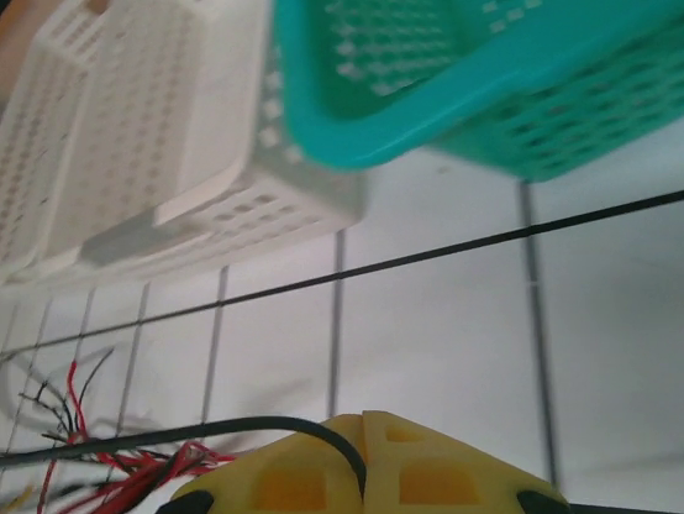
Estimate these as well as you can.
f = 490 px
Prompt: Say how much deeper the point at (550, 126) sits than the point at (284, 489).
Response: Approx. 72mm

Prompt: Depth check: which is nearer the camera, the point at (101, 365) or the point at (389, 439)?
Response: The point at (389, 439)

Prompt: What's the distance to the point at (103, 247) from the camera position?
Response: Approx. 259mm

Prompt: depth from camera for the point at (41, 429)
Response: Approx. 429mm

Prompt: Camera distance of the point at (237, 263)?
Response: Approx. 315mm

